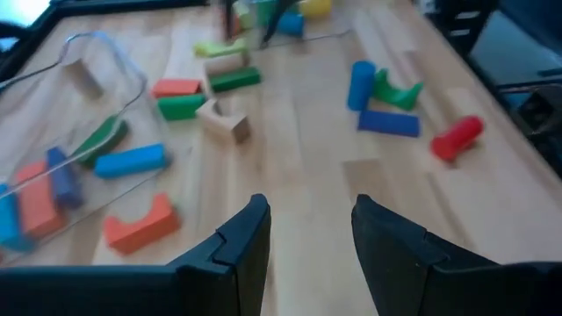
how much do we translate the arm in the plane at right angles to the fingers to target the blue cylinder at column 362, row 84 -> Right by 86 mm; up by 24 mm.
Along the gripper's pointing direction, how far is the fingertip plane from the red cylinder at column 450, row 143? -> 205 mm.
Current distance from fingertips to the smooth green cylinder at column 178, row 108? -> 315 mm.
Lateral offset, tool tip to the red cylinder at column 450, row 143? -> Right by 173 mm.
What's the camera depth reading for the blue cylinder at column 362, row 84? -> 350 mm.
